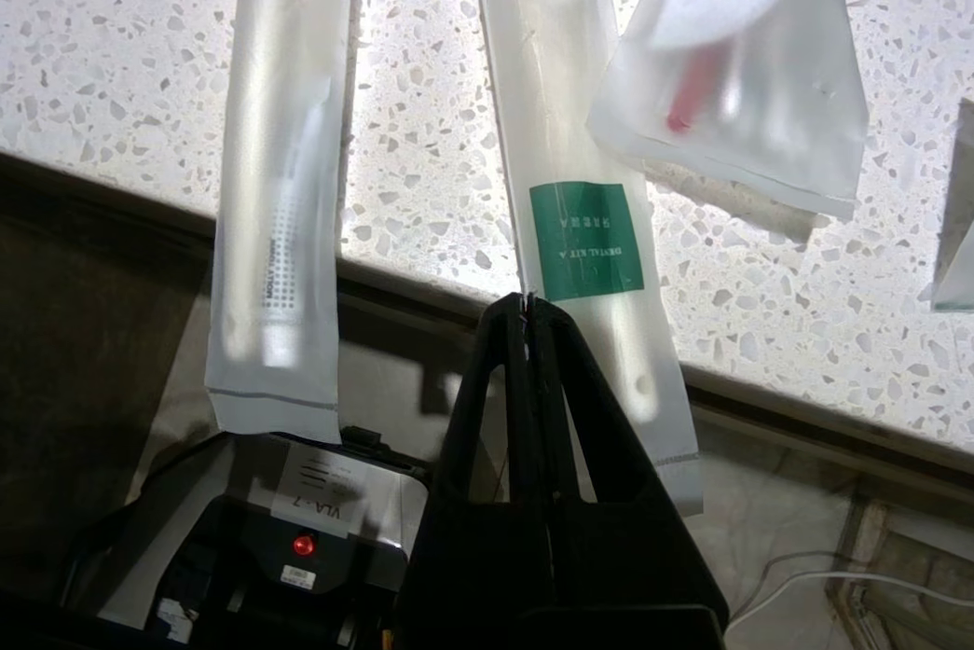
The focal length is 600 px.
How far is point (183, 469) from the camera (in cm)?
77.1
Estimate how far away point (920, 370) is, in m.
0.160
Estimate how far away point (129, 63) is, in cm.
16.5
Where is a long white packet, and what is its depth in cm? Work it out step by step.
Pixel: (273, 334)
Opposite edges: (218, 219), (335, 221)
Apparent size = sqrt((335 - 218)^2 + (221 - 219)^2) = 117 px
Actual size ≈ 3.0 cm
Distance = focal length * actual size / apparent size = 600 * 3.0 / 117 = 15.4 cm
